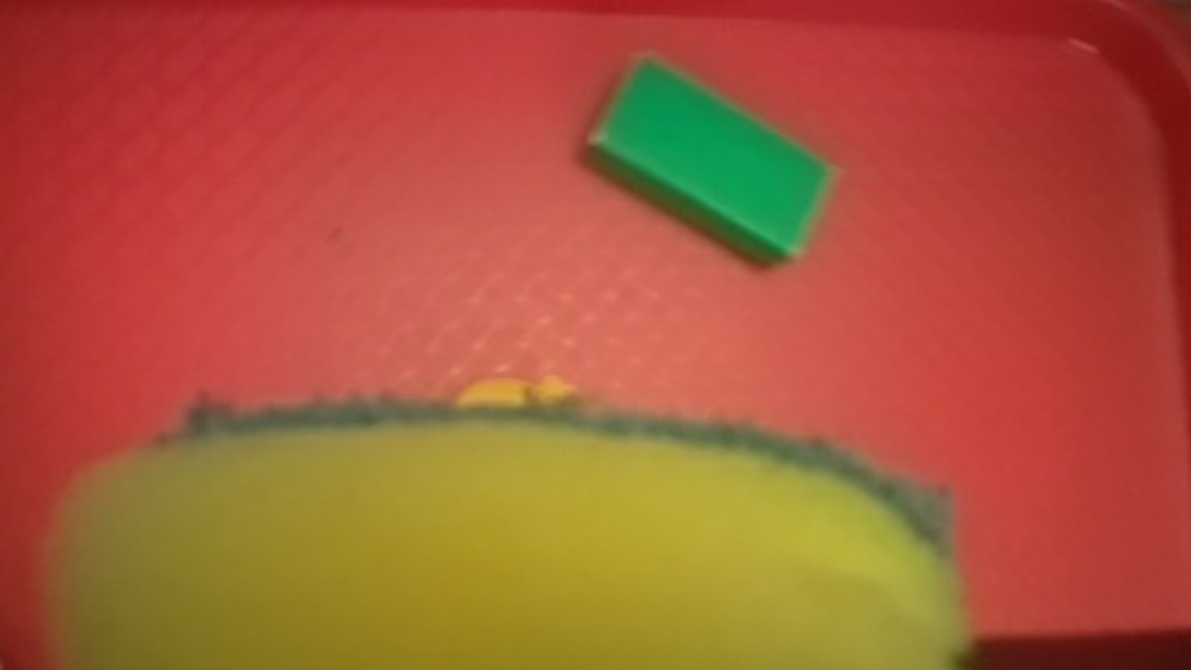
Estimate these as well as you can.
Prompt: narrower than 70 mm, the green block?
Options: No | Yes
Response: Yes

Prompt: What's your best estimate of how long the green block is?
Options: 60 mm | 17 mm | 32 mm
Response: 60 mm

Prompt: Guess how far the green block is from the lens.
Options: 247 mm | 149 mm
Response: 247 mm

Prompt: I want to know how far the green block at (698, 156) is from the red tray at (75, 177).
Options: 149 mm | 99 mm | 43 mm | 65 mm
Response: 149 mm

